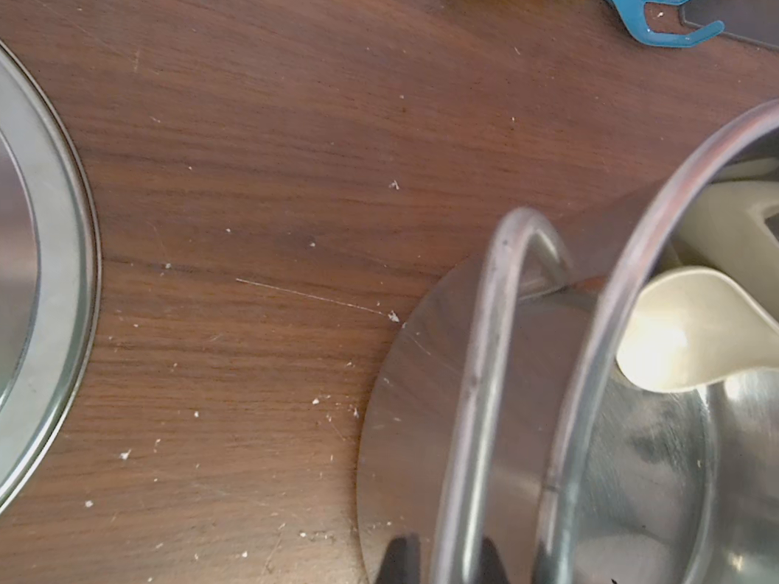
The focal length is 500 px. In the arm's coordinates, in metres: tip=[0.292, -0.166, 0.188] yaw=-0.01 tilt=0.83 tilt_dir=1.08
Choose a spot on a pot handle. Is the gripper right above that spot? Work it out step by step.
Pot handle: pixel (468, 400)
Spot straight below the gripper: (283, 445)
Gap right in the image ~ -0.002 m
Gap up in the image ~ 0.023 m
Image right, in the arm's axes = (cos(yaw), sin(yaw)) = (cos(-0.01), sin(-0.01)) = (1.000, -0.010)
Image up, in the arm's axes = (-sin(yaw), cos(yaw)) = (0.010, 1.000)
Move = gap right * image right + gap up * image up = -0.002 * (1.000, -0.010) + 0.023 * (0.010, 1.000) = (-0.002, 0.023) m
New position = tip + move = (0.292, -0.166) + (-0.002, 0.023) = (0.290, -0.143) m
Length of the move = sqrt((-0.002)**2 + 0.023**2) = 0.023 m
Lined up (within 0.02 m)? 0.023 >= 0.02, so no
